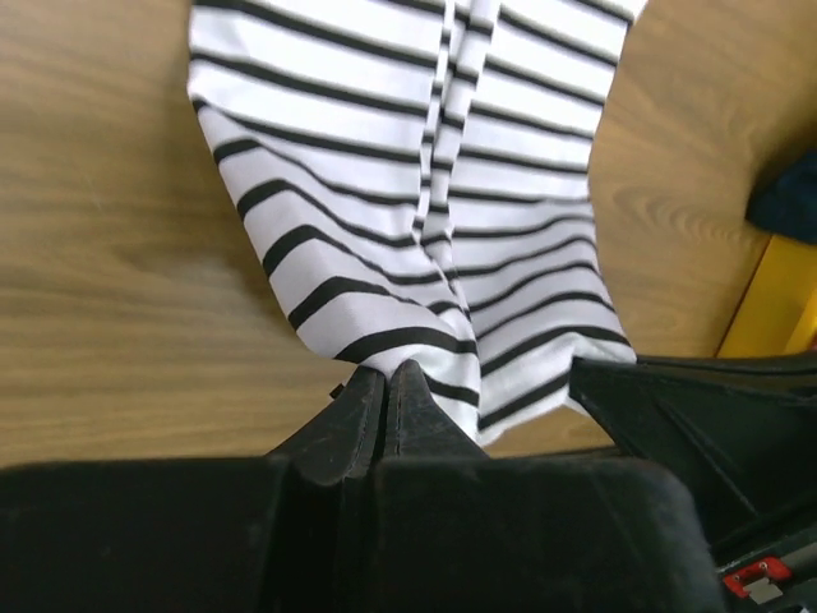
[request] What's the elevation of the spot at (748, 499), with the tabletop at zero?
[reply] approximately 14.6 centimeters
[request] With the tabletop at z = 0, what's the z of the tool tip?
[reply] approximately 8.2 centimeters
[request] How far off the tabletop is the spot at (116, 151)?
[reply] approximately 0.0 centimeters
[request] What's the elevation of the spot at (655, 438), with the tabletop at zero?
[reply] approximately 11.3 centimeters
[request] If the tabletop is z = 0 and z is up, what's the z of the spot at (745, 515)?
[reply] approximately 14.7 centimeters
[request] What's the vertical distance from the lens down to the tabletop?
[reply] approximately 19.4 centimeters
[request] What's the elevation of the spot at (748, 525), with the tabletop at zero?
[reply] approximately 15.0 centimeters
